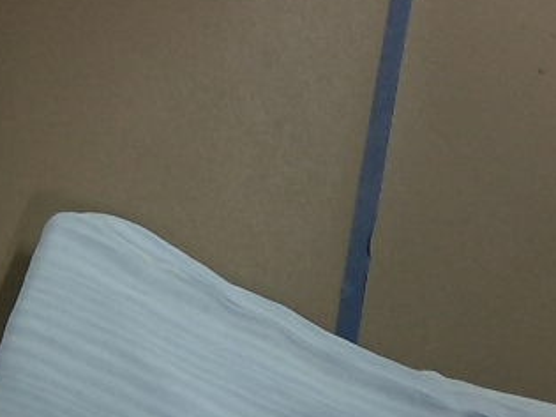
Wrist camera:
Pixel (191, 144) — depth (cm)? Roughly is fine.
I'd say 30 cm.
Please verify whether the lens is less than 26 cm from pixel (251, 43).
No
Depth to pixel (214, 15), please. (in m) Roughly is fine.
It's about 0.32 m away.
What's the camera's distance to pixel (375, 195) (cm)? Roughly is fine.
33 cm or so.
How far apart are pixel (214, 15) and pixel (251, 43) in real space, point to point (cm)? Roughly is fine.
Around 2 cm, point to point.
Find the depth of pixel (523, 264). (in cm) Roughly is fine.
Estimated at 35 cm.
